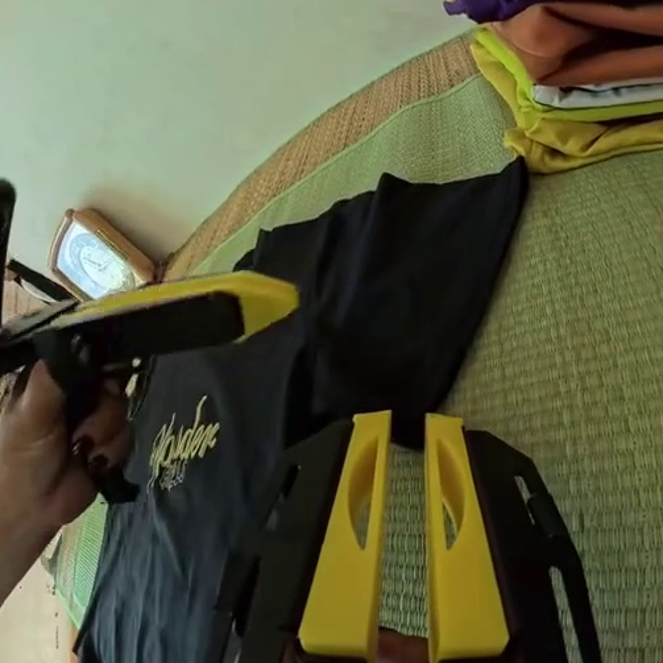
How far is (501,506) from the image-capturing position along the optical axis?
0.233 feet

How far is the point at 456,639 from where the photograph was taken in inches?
1.79

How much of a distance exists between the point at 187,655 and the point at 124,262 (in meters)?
0.974

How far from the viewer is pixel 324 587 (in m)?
0.059

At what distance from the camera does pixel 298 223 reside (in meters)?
0.424

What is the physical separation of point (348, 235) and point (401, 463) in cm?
21.6

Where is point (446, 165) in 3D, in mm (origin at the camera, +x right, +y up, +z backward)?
(88, 142, -291)

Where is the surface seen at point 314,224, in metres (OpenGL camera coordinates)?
(-0.020, 0.113, -0.395)

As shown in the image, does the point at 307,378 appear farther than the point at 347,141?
No

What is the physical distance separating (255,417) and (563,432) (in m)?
0.229

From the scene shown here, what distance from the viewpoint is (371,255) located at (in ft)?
0.880

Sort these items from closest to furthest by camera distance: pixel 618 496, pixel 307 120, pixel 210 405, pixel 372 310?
pixel 618 496 → pixel 372 310 → pixel 210 405 → pixel 307 120

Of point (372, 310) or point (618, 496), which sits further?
point (372, 310)

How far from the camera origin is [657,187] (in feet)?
0.486

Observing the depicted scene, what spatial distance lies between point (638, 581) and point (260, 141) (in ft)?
2.792

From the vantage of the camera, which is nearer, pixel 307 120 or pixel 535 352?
pixel 535 352

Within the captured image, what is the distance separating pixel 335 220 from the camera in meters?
0.361

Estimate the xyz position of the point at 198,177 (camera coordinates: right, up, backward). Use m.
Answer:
(-0.306, 0.359, -0.815)

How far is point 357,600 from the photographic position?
5.5cm

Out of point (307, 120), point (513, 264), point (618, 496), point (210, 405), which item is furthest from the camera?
point (307, 120)

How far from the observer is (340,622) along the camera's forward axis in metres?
0.052

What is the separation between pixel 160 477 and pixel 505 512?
42.5cm

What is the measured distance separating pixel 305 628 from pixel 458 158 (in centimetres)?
32.5
